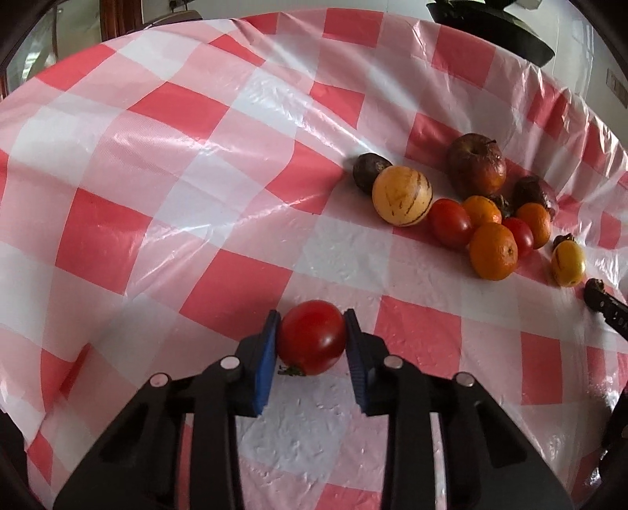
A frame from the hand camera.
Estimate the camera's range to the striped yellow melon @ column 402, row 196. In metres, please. It's roughly 0.149 m from the lens.
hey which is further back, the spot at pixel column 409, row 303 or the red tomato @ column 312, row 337 I think the spot at pixel column 409, row 303.
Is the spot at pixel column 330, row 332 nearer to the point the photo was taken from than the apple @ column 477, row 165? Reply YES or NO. YES.
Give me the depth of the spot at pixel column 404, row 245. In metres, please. 0.167 m from the camera.
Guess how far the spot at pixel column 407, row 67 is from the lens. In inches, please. 6.5 in.
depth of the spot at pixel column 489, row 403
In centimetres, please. Estimated at 5.0 cm.
